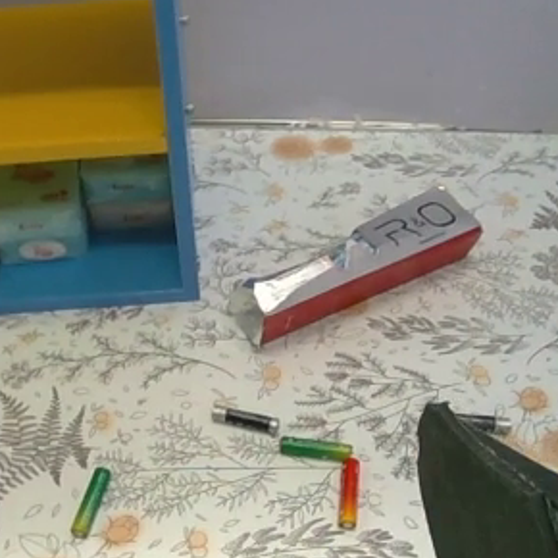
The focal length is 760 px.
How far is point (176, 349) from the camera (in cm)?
53.2
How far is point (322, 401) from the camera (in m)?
0.495
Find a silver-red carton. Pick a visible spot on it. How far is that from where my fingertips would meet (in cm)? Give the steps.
Where the fingertips would meet: pixel (203, 429), depth: about 14.9 cm
Silver-red carton: pixel (360, 264), depth: about 51.6 cm
Forward = object depth - fingertip depth = 51.6 - 14.9 = 36.7 cm
Right of the fingertips: about 10.4 cm
Down from the fingertips: about -6.5 cm
Distance = sqrt(forward^2 + right^2 + down^2) = sqrt(36.7^2 + 10.4^2 + (-6.5)^2) = 38.7 cm
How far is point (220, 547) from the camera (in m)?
0.429
